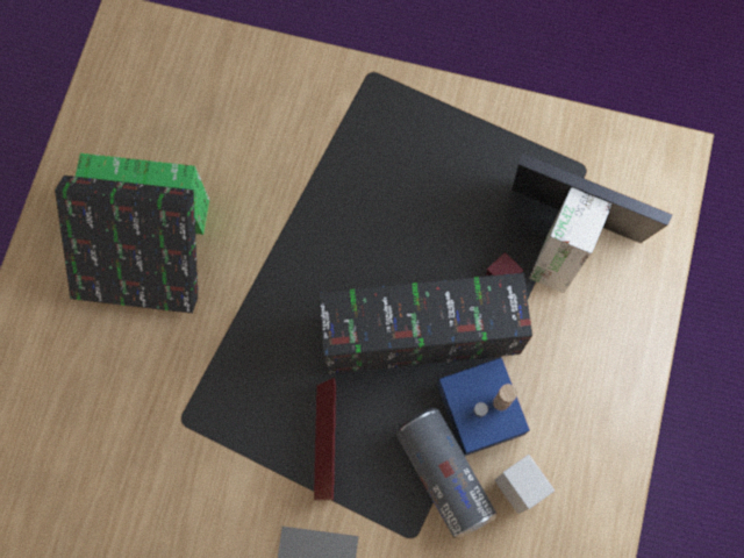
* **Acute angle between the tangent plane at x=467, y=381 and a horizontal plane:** 0°
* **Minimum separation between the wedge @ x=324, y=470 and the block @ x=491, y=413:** 114mm
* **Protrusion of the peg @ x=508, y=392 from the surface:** 60mm
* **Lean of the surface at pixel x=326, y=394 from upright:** 25°
